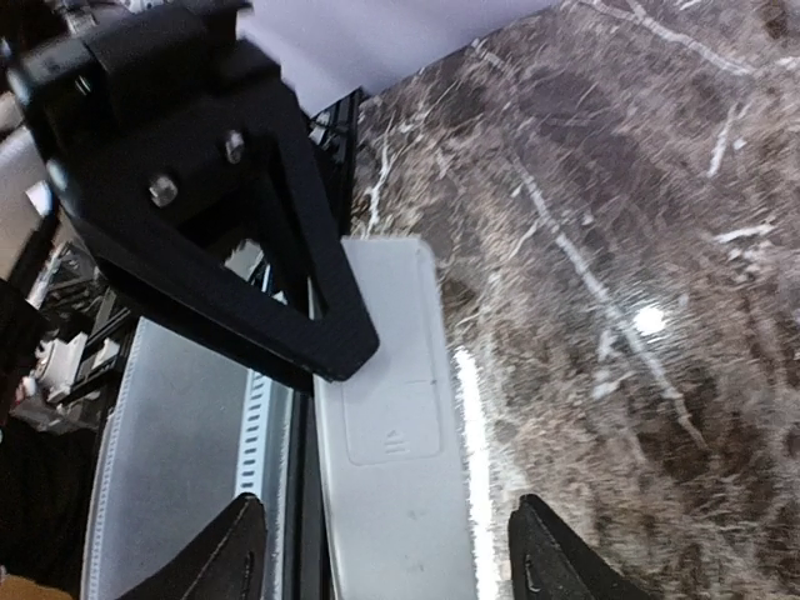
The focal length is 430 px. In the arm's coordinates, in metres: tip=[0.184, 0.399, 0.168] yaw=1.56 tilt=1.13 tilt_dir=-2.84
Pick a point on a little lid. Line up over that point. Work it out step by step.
Little lid: pixel (390, 431)
Where the gripper would land: (393, 518)
Gap right in the image ~ 0.002 m
Gap up in the image ~ 0.021 m
Image right, in the arm's axes = (cos(yaw), sin(yaw)) = (cos(1.56), sin(1.56)) = (0.011, 1.000)
Image up, in the arm's axes = (-sin(yaw), cos(yaw)) = (-1.000, 0.011)
Move = gap right * image right + gap up * image up = 0.002 * (0.011, 1.000) + 0.021 * (-1.000, 0.011) = (-0.021, 0.002) m
New position = tip + move = (0.184, 0.399) + (-0.021, 0.002) = (0.163, 0.401) m
Distance to move = sqrt((-0.021)**2 + 0.002**2) = 0.021 m
Lined up before the move (within 0.02 m)? 0.021 >= 0.02, so no
